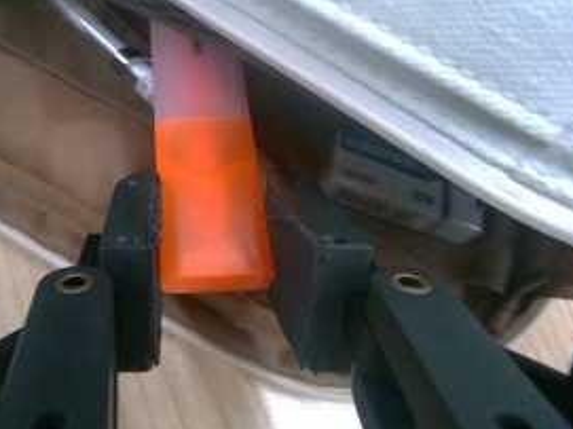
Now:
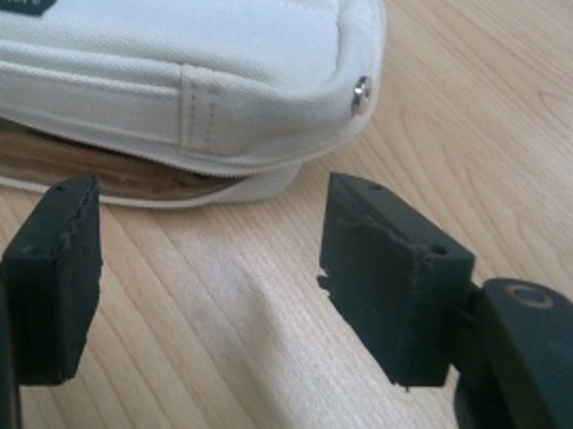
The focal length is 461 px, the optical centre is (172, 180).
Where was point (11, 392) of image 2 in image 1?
on the gripper
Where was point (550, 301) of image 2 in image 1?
on the gripper
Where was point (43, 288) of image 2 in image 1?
on the gripper
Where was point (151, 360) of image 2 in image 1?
out of view
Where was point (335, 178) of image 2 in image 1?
on the gripper
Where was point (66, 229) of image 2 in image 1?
on the gripper
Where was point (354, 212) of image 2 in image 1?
on the gripper
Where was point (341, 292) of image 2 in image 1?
on the gripper
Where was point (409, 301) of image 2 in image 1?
on the gripper
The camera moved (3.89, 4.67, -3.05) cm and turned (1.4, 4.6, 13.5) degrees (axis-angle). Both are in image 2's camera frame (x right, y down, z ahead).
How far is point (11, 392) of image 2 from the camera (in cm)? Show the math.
Match in image 1: it moves with the camera, so can't triangulate
Depth ≈ 5.1 cm
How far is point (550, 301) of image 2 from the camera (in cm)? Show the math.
Match in image 1: it moves with the camera, so can't triangulate
Depth ≈ 6.4 cm
